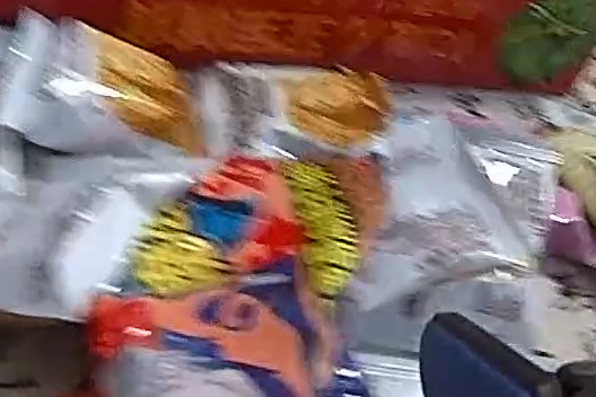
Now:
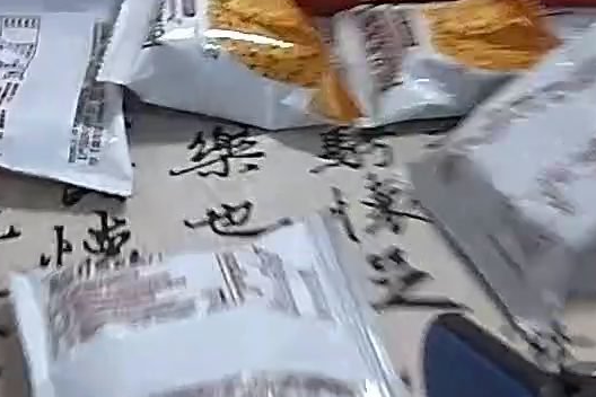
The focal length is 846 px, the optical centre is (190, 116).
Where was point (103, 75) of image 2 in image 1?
[1, 116]
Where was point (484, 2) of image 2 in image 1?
[339, 82]
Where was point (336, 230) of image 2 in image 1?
hidden
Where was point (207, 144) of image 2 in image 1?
hidden
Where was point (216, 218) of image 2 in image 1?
hidden
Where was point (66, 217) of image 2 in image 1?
out of view
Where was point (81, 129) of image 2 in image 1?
out of view
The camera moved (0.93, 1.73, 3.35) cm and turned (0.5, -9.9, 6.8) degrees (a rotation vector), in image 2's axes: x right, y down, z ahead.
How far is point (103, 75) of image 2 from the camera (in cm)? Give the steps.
Same point in image 1: (1, 116)
Lens distortion: small
Without the rotation = (1, 116) rotated by (-0.5, 9.9, -6.8) degrees = (152, 137)
Disparity in y = 137 − 75 = 62 px
Pixels from centre = 137 − 116 = 21 px
Depth = (focal length × move down − pixels from centre × move ahead) / disparity = (846 × 1.73 − 21 × 3.35) / 62 = (1463.58 − 70.35) / 62 = 1393.23 / 62 = 22.5 cm
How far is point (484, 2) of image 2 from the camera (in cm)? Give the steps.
Same point in image 1: (339, 82)
Lens distortion: too large to triangulate
Depth ≈ 26.6 cm
